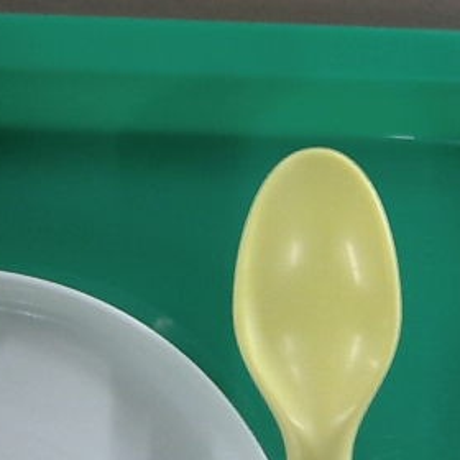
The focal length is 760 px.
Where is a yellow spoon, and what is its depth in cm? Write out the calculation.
Position in the image: (317, 273)
Edges: (240, 349), (395, 349)
Size in the image = 395 - 240 = 155 px
Physical size ~ 3.1 cm
Distance from the camera = focal length * physical size / size in the image = 760 * 3.1 / 155 = 15.2 cm
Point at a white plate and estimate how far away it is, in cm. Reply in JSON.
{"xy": [91, 441], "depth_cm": 20.3}
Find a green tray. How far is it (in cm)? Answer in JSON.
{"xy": [84, 153], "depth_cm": 21.8}
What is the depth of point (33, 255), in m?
0.214
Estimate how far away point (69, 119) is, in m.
0.213
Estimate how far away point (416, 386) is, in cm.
21.2
